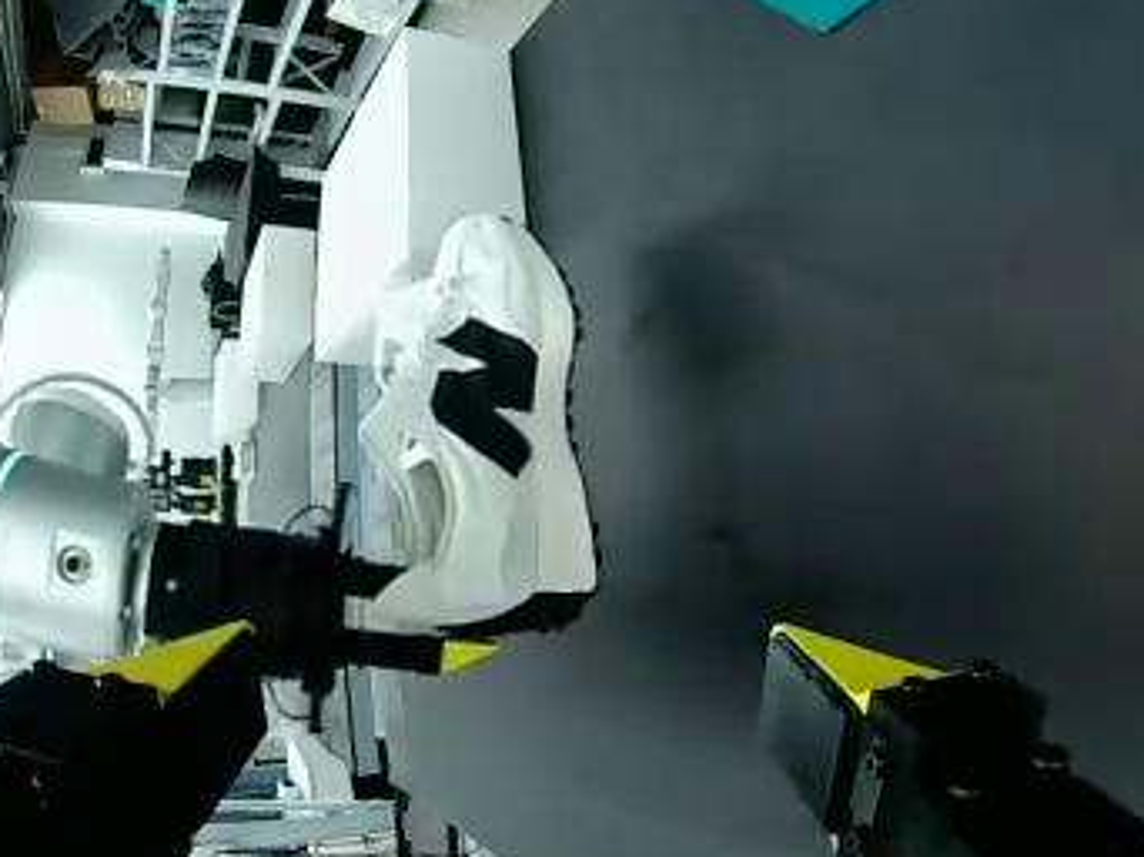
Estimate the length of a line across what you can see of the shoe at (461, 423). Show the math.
Physical size ≈ 12.4 cm
Edges: (362, 429), (565, 417)
Size in the image = sqrt((565 - 362)^2 + (429 - 417)^2) = 203 px
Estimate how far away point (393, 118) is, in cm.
75.1
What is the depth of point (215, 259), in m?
4.418
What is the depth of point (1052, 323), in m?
0.273
